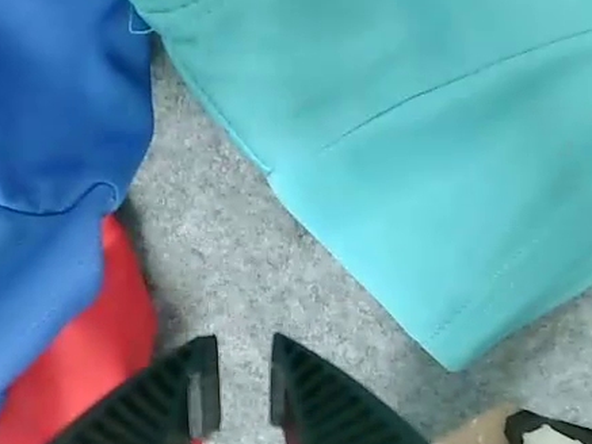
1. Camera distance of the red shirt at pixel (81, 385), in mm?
161 millimetres
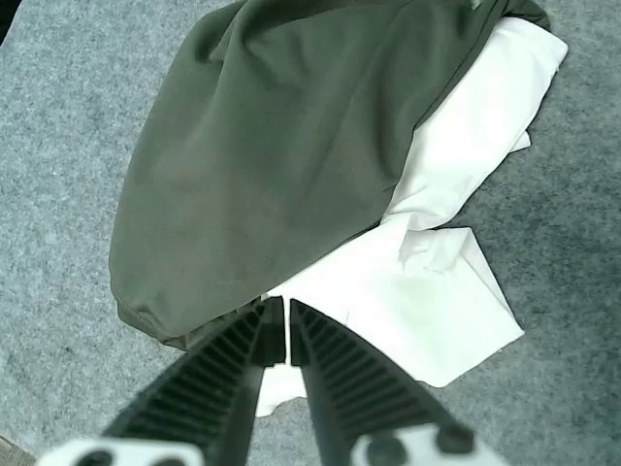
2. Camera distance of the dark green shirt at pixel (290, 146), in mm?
237 millimetres
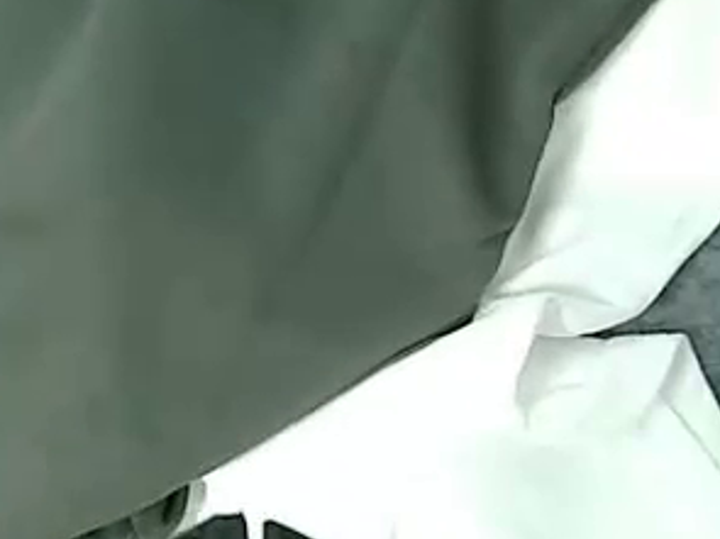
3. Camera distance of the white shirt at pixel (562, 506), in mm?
267 millimetres
